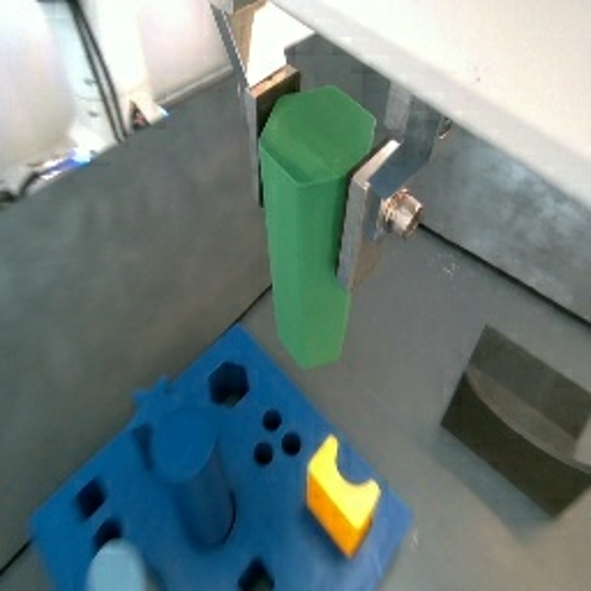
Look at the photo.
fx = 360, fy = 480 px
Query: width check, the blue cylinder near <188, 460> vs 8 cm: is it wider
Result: no
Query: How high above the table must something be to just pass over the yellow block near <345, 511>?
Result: 10.1 cm
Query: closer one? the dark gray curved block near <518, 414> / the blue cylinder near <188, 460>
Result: the blue cylinder
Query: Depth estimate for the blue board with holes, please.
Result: 34.2 cm
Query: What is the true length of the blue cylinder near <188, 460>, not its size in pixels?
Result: 9.5 cm
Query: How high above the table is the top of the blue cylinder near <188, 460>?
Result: 15.0 cm
